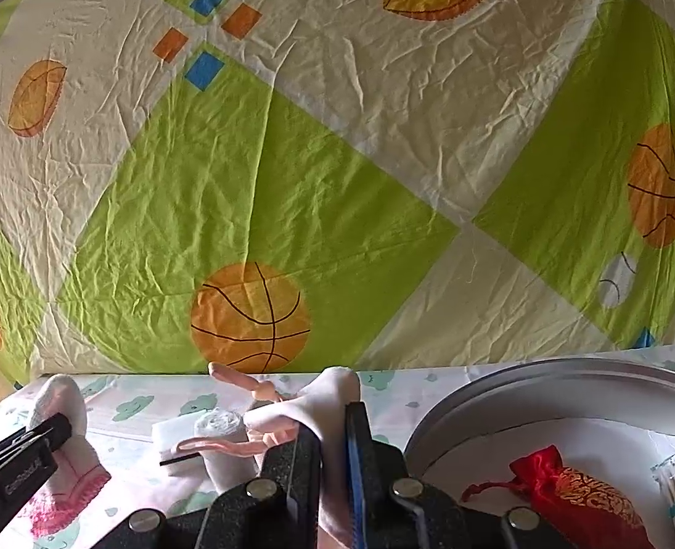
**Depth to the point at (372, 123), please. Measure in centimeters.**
~36.5 centimeters.

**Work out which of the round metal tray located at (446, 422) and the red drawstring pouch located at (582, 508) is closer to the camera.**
The red drawstring pouch.

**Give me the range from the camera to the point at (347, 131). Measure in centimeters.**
~36.9 centimeters.

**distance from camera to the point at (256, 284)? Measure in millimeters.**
~415 millimeters.

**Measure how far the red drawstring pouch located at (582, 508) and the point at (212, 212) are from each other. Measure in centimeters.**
~41.5 centimeters.

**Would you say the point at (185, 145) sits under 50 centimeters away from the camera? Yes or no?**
Yes.

